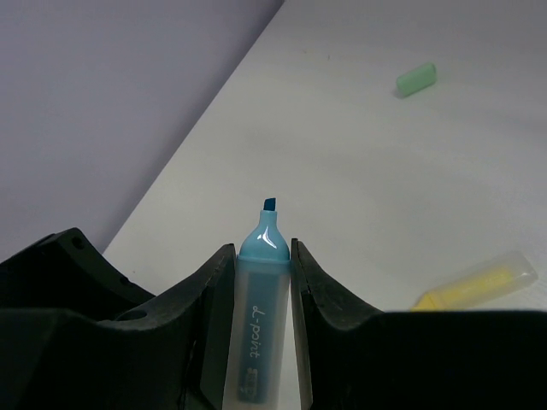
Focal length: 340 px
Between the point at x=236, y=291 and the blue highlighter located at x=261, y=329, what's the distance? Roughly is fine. ~2 centimeters
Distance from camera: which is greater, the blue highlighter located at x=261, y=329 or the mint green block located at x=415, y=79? the mint green block
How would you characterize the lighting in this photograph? Rather dim and muted.
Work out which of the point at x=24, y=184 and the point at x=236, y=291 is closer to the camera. the point at x=236, y=291
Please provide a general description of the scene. A black gripper holds a blue highlighter with its tip exposed above a pale, plain surface. A translucent and yellow object lies to the right, and a small green piece resembling a cap rests farther away. A plain greyish-purple area fills the upper left.
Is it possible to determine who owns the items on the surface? No, the photo cannot show ownership.
